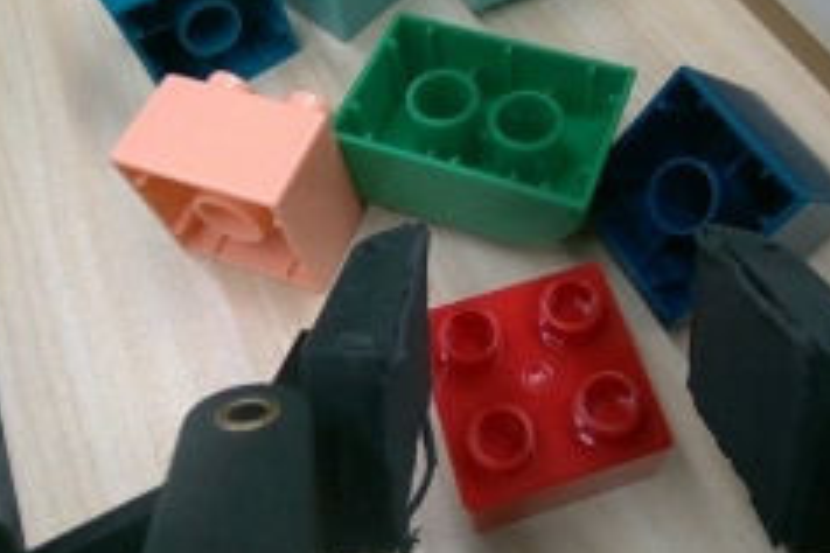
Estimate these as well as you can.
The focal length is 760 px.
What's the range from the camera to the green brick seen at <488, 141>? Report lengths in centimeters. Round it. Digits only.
14
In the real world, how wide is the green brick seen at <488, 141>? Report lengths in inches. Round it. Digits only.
2
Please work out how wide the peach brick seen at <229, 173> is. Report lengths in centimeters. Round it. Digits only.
4
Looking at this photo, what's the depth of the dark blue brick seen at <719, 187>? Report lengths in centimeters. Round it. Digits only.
12
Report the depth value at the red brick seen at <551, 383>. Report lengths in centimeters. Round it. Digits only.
12
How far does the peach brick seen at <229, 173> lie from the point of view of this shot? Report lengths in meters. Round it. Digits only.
0.12
